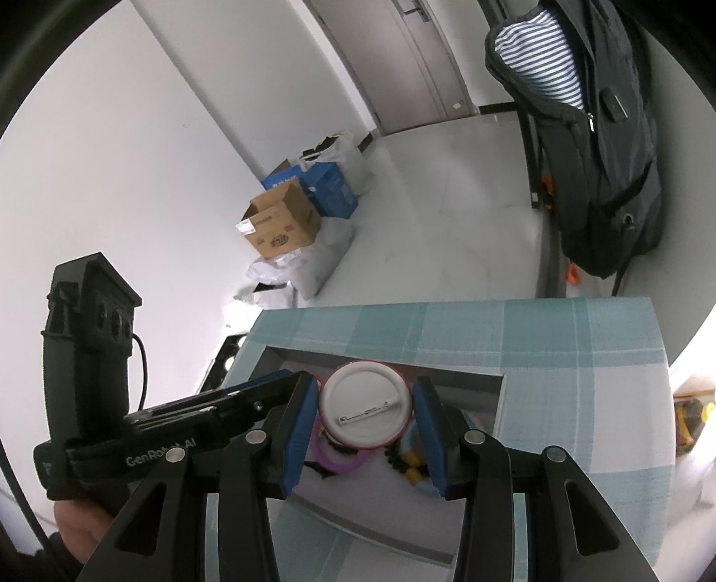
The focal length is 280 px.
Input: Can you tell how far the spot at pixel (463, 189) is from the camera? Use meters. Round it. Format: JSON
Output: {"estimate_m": 1.13}
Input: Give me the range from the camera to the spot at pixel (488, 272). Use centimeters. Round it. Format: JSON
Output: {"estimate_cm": 78}
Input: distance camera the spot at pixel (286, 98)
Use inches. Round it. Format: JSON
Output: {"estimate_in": 54}
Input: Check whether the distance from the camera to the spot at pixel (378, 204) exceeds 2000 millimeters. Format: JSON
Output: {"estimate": false}
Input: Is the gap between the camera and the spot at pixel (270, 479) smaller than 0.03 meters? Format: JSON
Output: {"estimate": false}
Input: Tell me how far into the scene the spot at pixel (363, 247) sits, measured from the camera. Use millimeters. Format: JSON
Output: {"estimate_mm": 1153}
